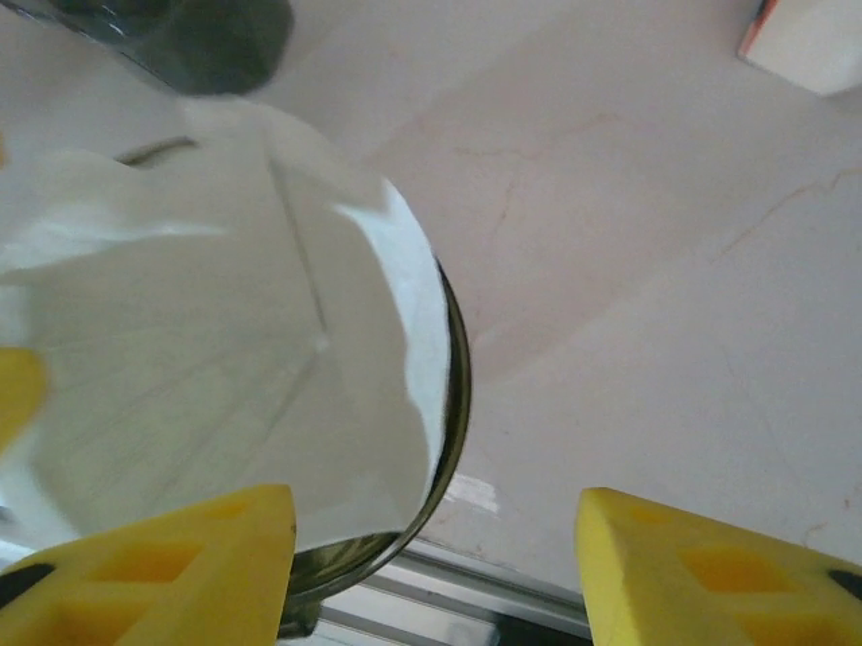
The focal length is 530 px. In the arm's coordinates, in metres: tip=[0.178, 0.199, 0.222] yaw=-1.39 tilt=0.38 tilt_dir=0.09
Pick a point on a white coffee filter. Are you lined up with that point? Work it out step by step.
White coffee filter: at (230, 351)
Spot straight below the gripper: (434, 493)
Offset right in the picture ≈ -0.049 m
Offset up in the picture ≈ 0.023 m
Picture right, in the arm's axes = (cos(yaw), sin(yaw)) = (cos(-1.39), sin(-1.39)) = (0.180, -0.984)
Picture up, in the arm's axes = (-sin(yaw), cos(yaw)) = (0.984, 0.180)
Move = offset right · picture right + offset up · picture up = -0.049 · (0.180, -0.984) + 0.023 · (0.984, 0.180) = (0.014, 0.052) m
Goal = tip + move = (0.178, 0.199) + (0.014, 0.052) = (0.192, 0.251) m
Distance to move = √(0.014² + 0.052²) = 0.054 m
Lined up (within 0.02 m)? 0.054 ≥ 0.02, so no
